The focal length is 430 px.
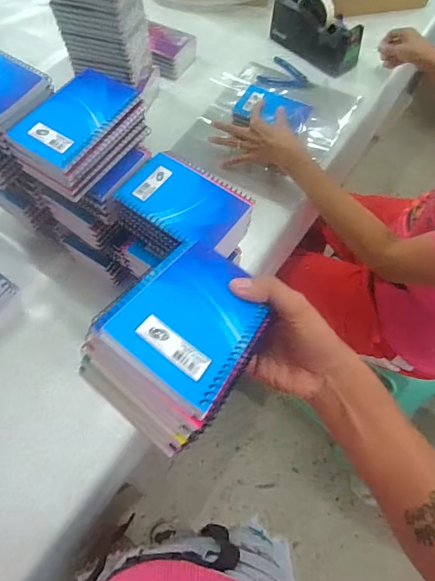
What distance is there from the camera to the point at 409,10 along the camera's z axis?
105.7cm

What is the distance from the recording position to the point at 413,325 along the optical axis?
74.7cm

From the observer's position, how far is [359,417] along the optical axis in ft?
1.216

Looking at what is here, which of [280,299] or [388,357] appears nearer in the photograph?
[280,299]

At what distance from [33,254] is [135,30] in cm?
44.1

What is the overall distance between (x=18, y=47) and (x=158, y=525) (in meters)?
1.359

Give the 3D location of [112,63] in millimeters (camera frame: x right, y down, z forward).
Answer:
(-194, -421, 746)

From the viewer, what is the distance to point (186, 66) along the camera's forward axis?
901 millimetres

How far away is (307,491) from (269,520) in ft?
0.463

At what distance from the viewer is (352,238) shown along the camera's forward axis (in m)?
0.660

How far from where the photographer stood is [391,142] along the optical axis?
6.007 ft

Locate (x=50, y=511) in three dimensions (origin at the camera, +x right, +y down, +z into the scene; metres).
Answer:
(-0.205, 0.264, 0.551)

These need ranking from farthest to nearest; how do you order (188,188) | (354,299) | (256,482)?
1. (256,482)
2. (354,299)
3. (188,188)

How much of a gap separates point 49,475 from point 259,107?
67.3 cm

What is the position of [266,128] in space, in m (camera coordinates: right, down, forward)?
(0.084, -0.279, 0.721)

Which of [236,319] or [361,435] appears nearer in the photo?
[236,319]

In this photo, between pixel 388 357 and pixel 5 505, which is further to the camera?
pixel 388 357

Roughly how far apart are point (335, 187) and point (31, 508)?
1.943ft

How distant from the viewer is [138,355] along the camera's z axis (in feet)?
0.888

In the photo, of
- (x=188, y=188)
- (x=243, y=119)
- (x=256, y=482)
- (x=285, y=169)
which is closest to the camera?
(x=188, y=188)

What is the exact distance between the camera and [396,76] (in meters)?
0.927

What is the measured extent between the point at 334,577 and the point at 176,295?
1297mm

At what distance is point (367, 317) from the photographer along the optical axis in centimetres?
84.1
